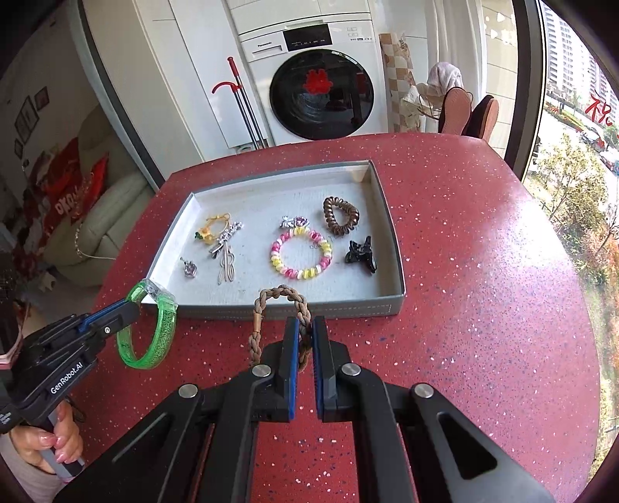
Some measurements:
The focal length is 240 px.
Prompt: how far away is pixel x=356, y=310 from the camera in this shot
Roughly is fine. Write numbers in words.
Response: nineteen centimetres

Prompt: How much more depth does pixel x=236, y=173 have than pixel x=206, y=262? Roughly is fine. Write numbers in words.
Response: thirteen centimetres

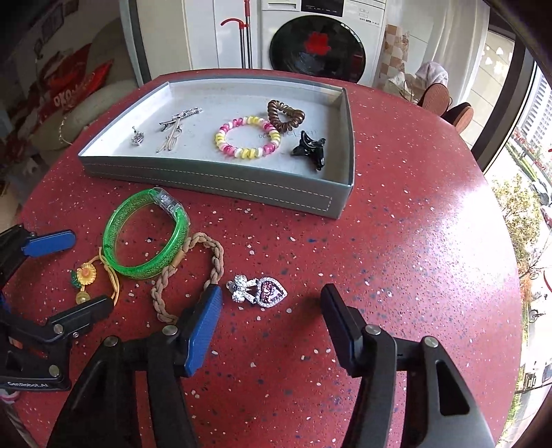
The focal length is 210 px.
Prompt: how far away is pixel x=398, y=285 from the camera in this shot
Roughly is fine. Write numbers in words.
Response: thirteen centimetres

